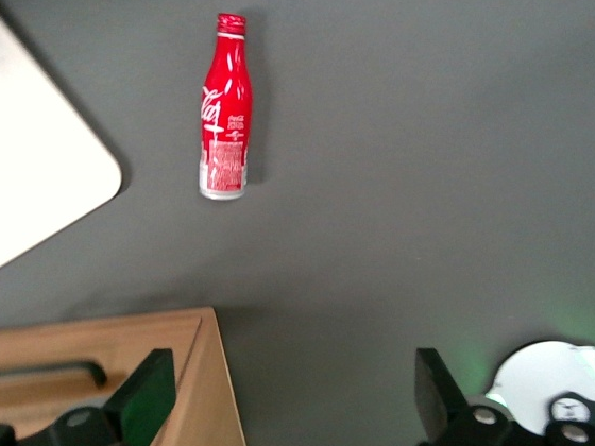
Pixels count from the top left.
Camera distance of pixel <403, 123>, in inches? Pixel <403, 123> sits about 18.6 in away.
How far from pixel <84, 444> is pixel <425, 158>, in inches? I'd say 18.3 in.
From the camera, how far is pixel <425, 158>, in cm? Roughly 48.9 cm from the viewpoint.
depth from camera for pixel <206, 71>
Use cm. It's roughly 44.3 cm from the lens.
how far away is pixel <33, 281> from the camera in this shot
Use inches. That's 21.4 in.
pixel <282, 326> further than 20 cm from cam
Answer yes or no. yes
